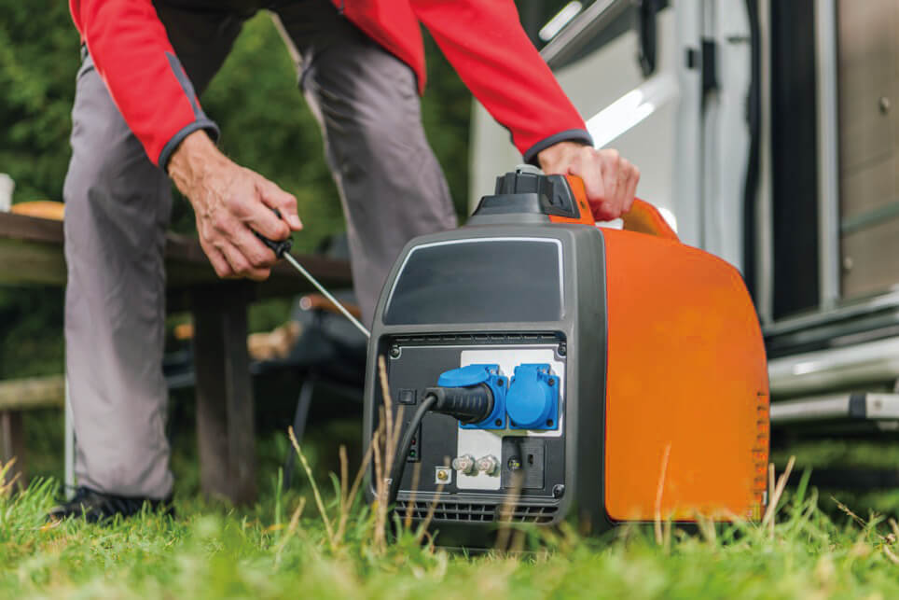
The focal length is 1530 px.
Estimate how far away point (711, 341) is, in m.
2.225
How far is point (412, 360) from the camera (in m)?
2.193
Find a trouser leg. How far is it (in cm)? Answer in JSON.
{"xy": [119, 283], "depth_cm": 272.2}
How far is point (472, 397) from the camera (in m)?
2.088
